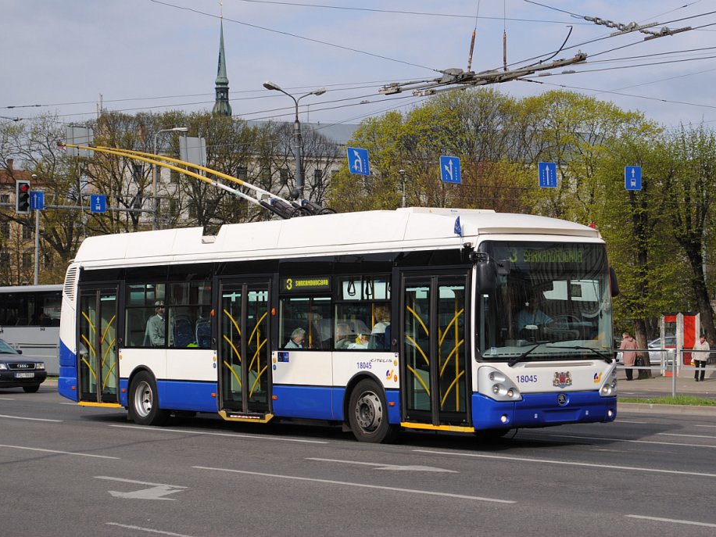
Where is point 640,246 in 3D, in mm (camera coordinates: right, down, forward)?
(12066, -935, 48913)

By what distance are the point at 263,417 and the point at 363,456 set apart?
11.8ft

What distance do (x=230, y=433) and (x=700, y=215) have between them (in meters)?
37.8

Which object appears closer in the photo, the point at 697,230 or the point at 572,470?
the point at 572,470

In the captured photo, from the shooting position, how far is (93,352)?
20385 mm

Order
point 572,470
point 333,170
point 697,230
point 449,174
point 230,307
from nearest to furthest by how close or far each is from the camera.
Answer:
point 572,470 < point 230,307 < point 449,174 < point 697,230 < point 333,170

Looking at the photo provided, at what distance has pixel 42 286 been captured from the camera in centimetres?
4096

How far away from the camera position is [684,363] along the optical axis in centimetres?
2769

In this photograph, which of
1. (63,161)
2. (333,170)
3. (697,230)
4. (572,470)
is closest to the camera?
(572,470)

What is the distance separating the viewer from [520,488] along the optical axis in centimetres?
1078

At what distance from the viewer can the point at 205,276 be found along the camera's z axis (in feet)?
60.2

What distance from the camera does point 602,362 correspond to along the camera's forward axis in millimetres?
14673

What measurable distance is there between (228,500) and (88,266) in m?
11.4

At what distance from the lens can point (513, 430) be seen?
17.5 m

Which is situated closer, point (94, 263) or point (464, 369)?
point (464, 369)

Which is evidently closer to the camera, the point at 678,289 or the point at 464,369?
the point at 464,369

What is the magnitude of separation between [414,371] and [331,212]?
6.20m

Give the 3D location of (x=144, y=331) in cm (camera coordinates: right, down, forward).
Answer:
(-361, 106, 1943)

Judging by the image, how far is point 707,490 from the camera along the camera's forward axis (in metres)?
10.5

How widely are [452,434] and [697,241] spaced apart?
36.6 m

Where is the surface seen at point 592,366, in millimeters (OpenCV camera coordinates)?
(2989, 1243, 14580)

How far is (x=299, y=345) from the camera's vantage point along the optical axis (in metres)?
16.6

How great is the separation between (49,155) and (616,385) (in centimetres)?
5156
